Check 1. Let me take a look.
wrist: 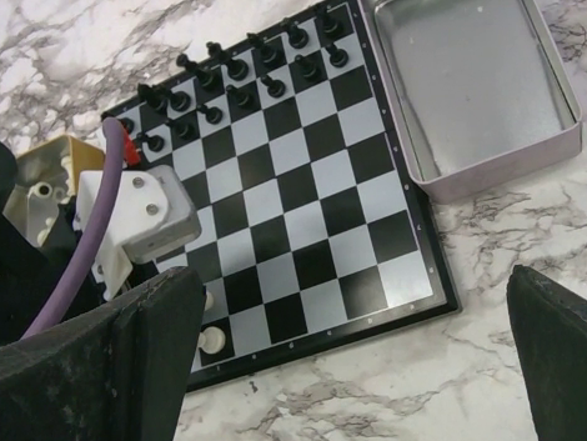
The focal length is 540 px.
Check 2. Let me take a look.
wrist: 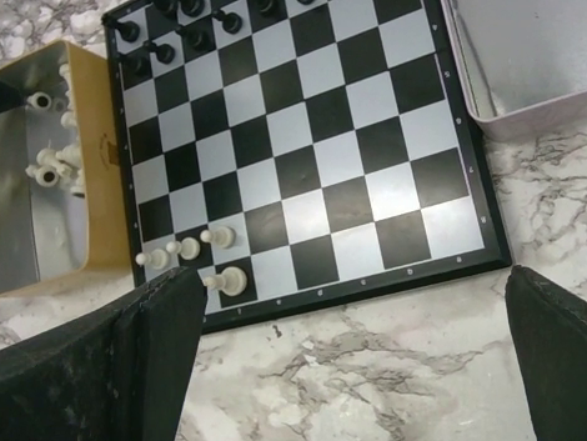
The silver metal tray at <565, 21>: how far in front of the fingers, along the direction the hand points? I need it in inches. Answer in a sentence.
Looking down the gripper's axis, the fingertips are behind the silver metal tray at <565, 21> by 9 inches.

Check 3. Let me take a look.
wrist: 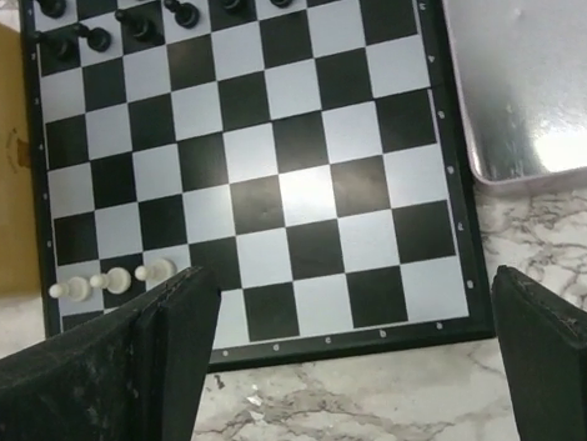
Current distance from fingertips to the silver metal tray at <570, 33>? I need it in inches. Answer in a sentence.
Measured from the fingertips, the silver metal tray at <570, 33> is 9 inches away.

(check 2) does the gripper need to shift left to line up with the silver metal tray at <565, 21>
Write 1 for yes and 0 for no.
0

